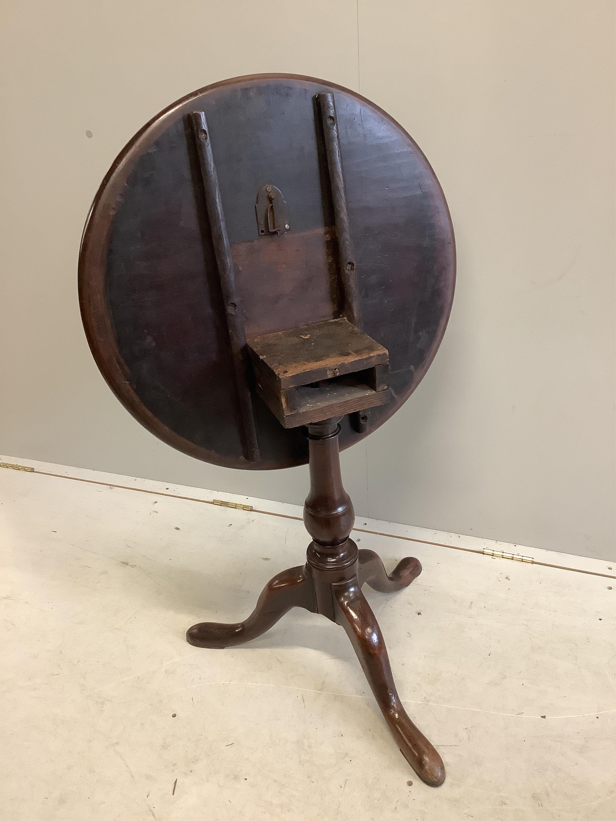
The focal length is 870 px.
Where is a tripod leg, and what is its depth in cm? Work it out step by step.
Pixel: (384, 680)
Endpoints: (340, 584), (432, 785)
Size in pixels = sqrt((432 - 340)^2 + (785 - 584)^2) = 221 px
True size ≈ 36.6 cm
Depth = focal length * true size / size in pixels = 870 * 36.6 / 221 = 144.1 cm
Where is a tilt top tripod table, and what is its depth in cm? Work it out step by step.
Pixel: (276, 316)
Endpoints: (232, 80), (424, 779)
Size in pixels = sqrt((424 - 232)^2 + (779 - 80)^2) = 725 px
True size ≈ 107.5 cm
Depth = focal length * true size / size in pixels = 870 * 107.5 / 725 = 129.0 cm
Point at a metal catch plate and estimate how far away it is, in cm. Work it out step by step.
Pixel: (271, 211)
Endpoints: (268, 182), (274, 233)
Size in pixels = sqrt((274 - 268)^2 + (233 - 182)^2) = 51 px
True size ≈ 7.4 cm
Depth = focal length * true size / size in pixels = 870 * 7.4 / 51 = 126.2 cm
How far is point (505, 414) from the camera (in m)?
1.696
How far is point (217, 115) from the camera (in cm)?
120.8
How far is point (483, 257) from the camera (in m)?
1.572
